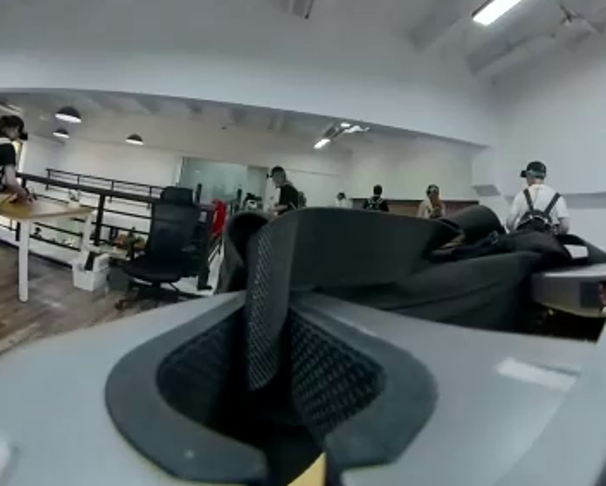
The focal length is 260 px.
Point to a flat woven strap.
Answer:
(265, 307)

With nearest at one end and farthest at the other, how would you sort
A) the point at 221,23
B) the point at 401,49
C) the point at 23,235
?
the point at 23,235 < the point at 221,23 < the point at 401,49

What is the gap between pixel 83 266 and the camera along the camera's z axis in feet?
6.973

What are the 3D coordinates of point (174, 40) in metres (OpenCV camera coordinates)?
(-1.462, -2.284, 2.145)

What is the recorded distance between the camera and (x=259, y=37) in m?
2.350

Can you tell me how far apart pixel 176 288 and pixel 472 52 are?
4910 millimetres

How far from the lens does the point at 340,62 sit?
2612mm

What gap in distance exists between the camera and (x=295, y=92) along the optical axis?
2574 millimetres

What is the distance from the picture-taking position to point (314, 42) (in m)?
2.495

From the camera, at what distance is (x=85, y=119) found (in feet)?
12.790

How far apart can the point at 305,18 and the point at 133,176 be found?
4.368 m

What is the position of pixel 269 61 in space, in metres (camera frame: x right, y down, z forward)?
(-0.337, -2.040, 2.440)

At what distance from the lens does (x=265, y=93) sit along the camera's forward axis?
2510mm

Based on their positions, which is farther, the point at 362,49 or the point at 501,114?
the point at 501,114

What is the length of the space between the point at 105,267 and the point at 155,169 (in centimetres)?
298.0

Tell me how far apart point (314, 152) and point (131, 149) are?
3882 millimetres

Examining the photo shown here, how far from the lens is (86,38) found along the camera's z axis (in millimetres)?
1860

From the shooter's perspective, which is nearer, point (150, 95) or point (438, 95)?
point (150, 95)
